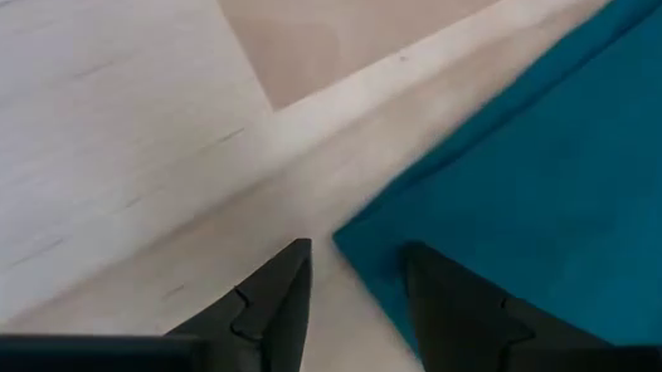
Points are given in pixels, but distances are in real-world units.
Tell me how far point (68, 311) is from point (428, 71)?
10.9cm

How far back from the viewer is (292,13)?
3.97 inches

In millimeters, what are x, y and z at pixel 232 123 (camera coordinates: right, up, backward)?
(-24, 15, -98)

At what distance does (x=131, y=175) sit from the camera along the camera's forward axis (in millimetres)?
92

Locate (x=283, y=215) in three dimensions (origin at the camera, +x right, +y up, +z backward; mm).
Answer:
(-12, -8, -105)

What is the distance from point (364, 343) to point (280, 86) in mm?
74

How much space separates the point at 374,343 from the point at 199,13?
3.86 inches

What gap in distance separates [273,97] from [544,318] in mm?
74

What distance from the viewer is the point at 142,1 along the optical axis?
9.0cm

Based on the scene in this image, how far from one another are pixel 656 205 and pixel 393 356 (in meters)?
0.11

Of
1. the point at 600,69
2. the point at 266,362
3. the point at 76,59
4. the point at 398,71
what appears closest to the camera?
the point at 266,362

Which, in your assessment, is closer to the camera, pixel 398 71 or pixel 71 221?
pixel 71 221

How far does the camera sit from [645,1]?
13.7 cm

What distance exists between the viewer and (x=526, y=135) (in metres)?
0.13

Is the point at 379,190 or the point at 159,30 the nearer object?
the point at 159,30

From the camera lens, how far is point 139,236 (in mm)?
94

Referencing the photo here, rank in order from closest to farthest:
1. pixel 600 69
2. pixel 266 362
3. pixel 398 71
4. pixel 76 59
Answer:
pixel 266 362, pixel 76 59, pixel 398 71, pixel 600 69

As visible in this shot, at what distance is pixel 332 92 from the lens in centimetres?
10.6

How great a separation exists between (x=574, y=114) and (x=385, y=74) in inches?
2.61

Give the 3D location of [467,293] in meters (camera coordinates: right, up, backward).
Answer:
(0.025, -0.020, -0.075)

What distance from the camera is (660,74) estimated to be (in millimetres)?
141

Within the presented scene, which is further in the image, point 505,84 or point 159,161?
point 505,84

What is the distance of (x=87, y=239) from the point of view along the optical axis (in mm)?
90
